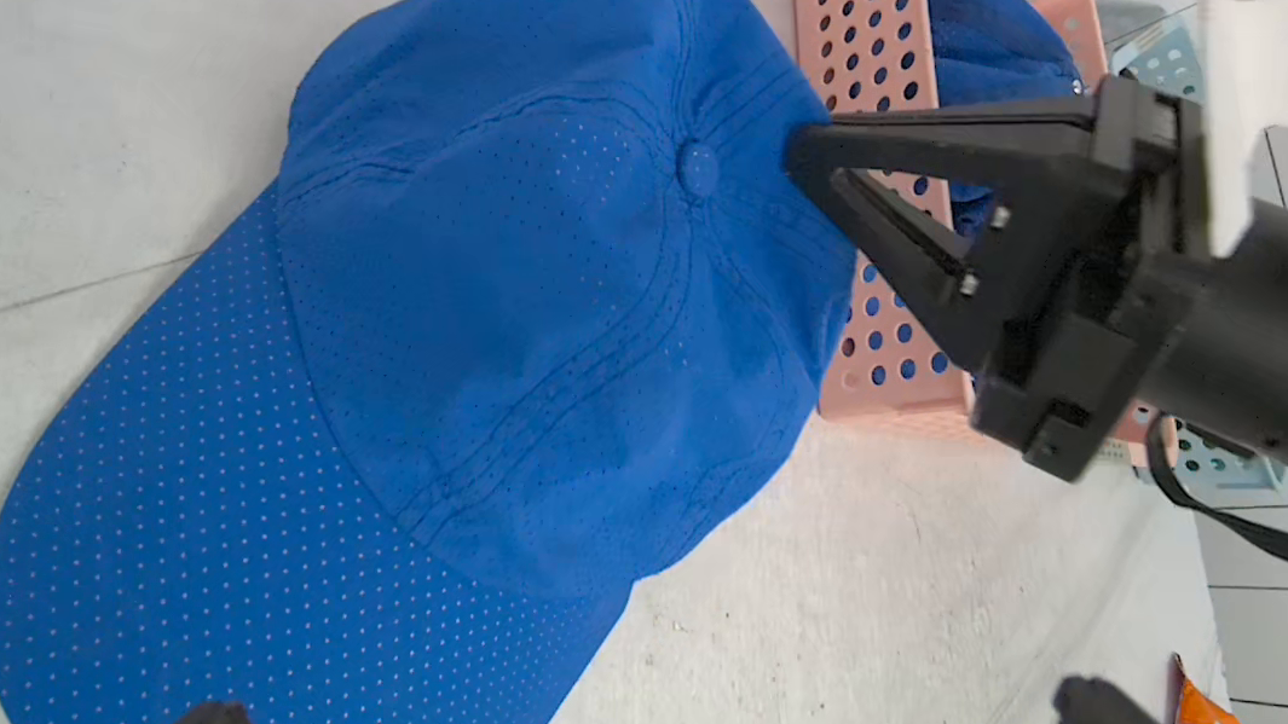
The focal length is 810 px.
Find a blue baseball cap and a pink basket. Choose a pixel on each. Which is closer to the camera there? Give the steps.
Blue baseball cap: at (290, 562), depth ≈ 21.7 cm
Pink basket: at (862, 34), depth ≈ 40.3 cm
Comparison: 21.7 < 40.3
Closer to the camera: blue baseball cap
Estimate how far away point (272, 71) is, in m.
0.258
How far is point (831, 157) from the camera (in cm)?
20.7
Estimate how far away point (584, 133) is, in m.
0.190
